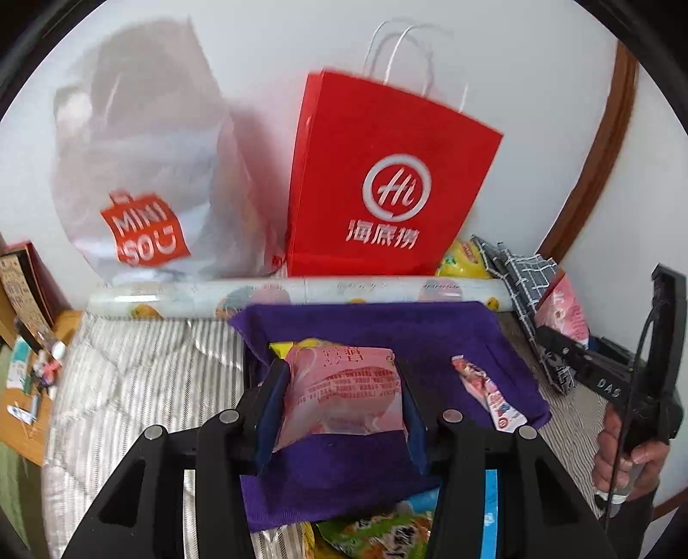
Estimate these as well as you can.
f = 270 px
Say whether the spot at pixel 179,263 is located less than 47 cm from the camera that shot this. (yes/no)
Yes.
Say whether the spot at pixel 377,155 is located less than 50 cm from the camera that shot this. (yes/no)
Yes.
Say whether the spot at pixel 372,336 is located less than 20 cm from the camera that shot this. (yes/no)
No.
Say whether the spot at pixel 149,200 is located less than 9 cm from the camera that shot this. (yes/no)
No.
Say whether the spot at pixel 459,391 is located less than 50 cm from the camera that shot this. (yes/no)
Yes.
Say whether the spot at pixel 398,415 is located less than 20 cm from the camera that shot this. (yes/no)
Yes.
